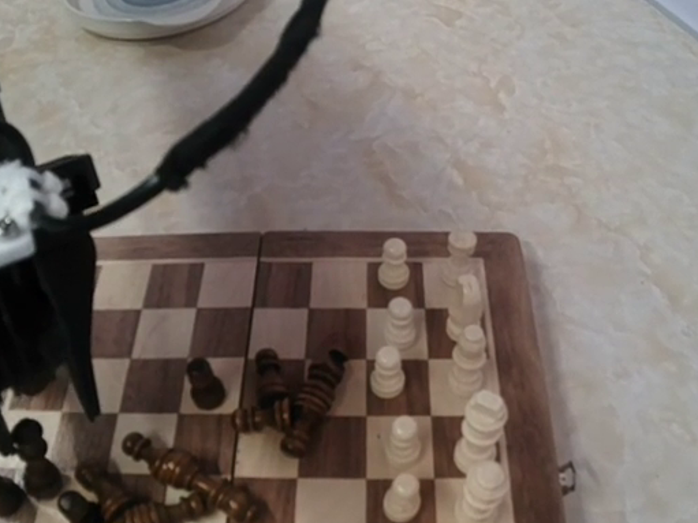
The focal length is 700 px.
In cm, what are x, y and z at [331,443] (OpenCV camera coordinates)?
(-0.8, 8.1, 30.5)

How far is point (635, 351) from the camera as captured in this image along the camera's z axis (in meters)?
0.359

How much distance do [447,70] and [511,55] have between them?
0.191ft

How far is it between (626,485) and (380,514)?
123 millimetres

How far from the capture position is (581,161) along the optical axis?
18.00 inches

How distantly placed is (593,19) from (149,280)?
444 mm

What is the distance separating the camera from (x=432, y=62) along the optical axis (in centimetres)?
53.8

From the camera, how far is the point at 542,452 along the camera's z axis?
0.299m

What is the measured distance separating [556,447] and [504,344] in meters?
0.057

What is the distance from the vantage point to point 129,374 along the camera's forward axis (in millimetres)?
332

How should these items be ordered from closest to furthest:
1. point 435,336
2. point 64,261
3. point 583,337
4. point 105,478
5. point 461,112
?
1. point 64,261
2. point 105,478
3. point 435,336
4. point 583,337
5. point 461,112

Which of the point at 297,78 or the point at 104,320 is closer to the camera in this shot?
the point at 104,320

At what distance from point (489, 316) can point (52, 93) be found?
1.309 ft

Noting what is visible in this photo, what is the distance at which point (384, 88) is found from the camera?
517mm

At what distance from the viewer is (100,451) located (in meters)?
0.305

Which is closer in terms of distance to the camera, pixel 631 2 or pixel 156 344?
pixel 156 344

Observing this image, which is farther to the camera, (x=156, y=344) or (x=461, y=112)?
(x=461, y=112)

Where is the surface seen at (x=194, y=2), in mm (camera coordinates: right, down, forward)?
(-139, -233, 600)

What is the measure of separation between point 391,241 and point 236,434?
0.121 metres

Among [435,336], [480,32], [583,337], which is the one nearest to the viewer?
[435,336]

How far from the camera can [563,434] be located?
1.081ft

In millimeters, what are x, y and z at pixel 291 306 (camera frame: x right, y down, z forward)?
(-29, 23, 355)

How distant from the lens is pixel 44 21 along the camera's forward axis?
615 millimetres
